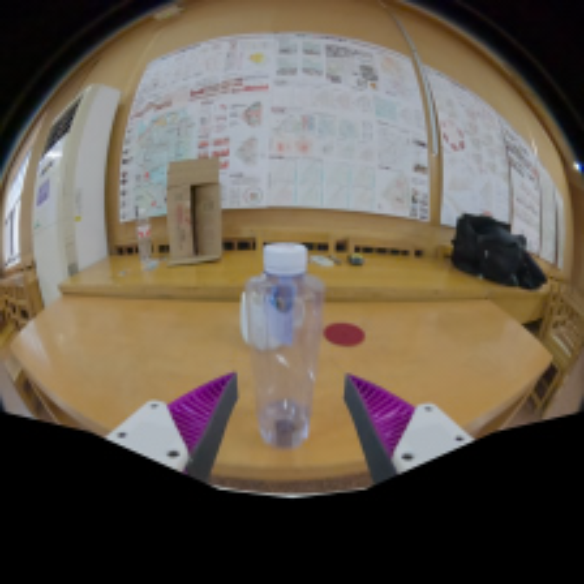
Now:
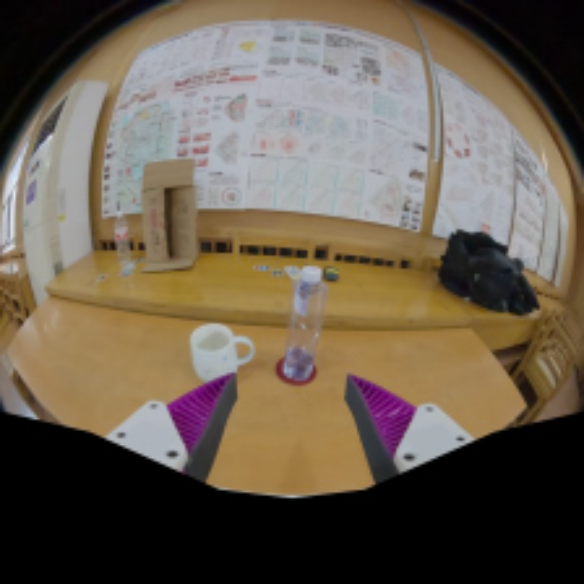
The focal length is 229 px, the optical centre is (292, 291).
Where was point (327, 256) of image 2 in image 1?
[347, 249]
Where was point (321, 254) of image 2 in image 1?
[342, 247]
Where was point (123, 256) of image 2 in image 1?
[145, 255]
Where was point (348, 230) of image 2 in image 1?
[364, 223]
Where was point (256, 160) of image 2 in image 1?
[275, 161]
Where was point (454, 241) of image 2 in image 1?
[462, 224]
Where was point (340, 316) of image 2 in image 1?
[373, 288]
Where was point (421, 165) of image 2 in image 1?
[422, 160]
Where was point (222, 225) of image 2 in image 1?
[245, 224]
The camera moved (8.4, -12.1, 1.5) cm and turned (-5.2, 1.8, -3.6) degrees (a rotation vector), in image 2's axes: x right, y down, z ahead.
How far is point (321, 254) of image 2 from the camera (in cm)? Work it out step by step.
Same point in image 1: (342, 247)
Lens distortion: small
Corrected for the turn = (342, 247) rotated by (5.2, -1.8, 3.6) degrees = (339, 228)
Parallax in y = 228 − 254 = -26 px
Pixels from centre = 228 − 291 = -63 px
Depth = (focal length × move down − pixels from centre × move ahead) / parallax = (229 × (-12.1) − (-63) × 1.5) / (-26) = (-2770.9 − (-94.5)) / (-26) = -2676.4 / (-26) = 102.9 cm
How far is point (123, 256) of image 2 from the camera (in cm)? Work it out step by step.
Same point in image 1: (145, 255)
Lens distortion: too large to triangulate
Depth ≈ 75.3 cm
